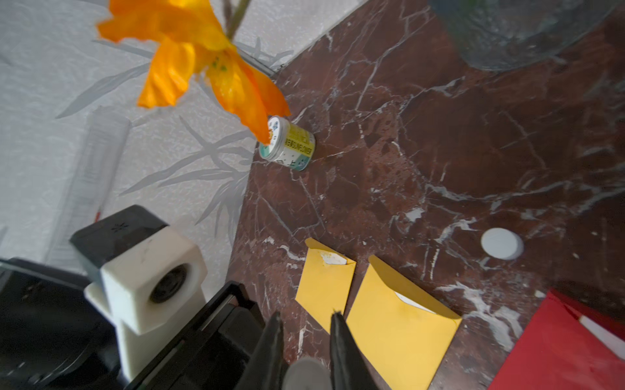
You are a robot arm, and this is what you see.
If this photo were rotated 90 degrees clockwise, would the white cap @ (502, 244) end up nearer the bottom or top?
Bottom.

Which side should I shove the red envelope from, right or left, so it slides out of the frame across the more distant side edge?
Right.

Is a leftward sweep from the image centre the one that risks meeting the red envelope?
No.

